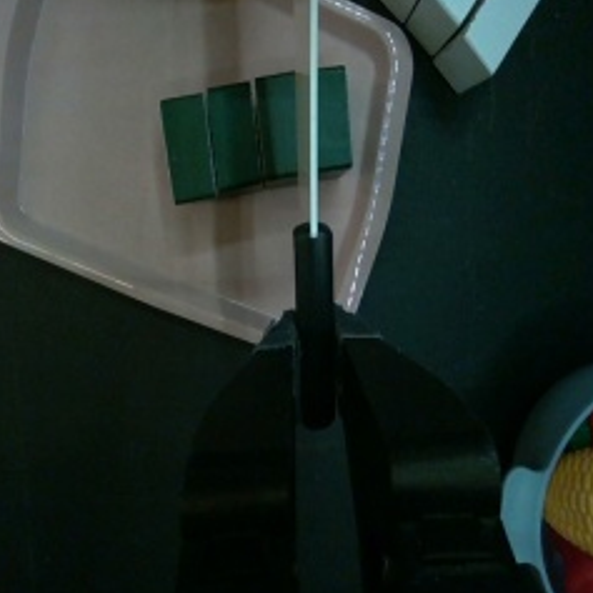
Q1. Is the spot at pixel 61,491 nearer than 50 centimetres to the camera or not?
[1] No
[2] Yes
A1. [2] Yes

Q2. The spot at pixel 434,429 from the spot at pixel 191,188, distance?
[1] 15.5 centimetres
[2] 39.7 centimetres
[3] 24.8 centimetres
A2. [1] 15.5 centimetres

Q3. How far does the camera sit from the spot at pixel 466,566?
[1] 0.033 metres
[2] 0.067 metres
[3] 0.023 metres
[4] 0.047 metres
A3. [2] 0.067 metres

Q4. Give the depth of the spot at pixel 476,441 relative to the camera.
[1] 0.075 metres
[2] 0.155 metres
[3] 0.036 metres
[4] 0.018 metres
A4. [1] 0.075 metres

